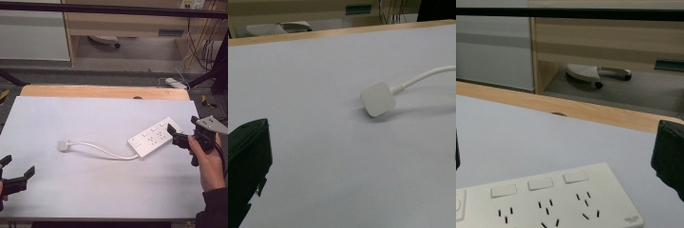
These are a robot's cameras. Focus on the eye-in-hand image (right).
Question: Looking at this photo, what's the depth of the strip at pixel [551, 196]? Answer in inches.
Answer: I'd say 9.2 inches.

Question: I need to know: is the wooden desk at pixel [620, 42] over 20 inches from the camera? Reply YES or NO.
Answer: YES

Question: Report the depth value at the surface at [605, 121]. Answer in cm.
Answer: Its depth is about 43.8 centimeters.

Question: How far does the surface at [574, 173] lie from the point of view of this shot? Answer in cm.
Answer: The depth is 26.3 centimeters.

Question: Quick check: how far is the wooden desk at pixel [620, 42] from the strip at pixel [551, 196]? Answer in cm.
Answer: 125.9 centimeters

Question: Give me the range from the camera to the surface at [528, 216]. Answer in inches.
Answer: 8.3 inches, roughly.

